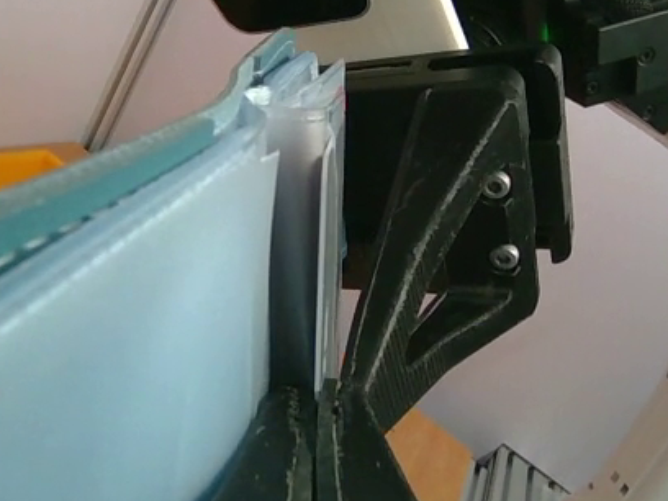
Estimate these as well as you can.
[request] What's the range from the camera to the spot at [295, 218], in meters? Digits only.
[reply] 0.109
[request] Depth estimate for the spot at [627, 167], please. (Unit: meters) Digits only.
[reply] 0.731
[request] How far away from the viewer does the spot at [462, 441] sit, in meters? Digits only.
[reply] 0.875
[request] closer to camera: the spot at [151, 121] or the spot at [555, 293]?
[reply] spot at [555, 293]
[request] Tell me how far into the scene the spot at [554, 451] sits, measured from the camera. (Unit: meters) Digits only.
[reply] 0.847
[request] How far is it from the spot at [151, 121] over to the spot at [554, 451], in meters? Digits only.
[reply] 0.710
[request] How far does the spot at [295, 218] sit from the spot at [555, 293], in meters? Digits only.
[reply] 0.740
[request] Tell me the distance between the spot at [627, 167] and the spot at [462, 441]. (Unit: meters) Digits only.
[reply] 0.407
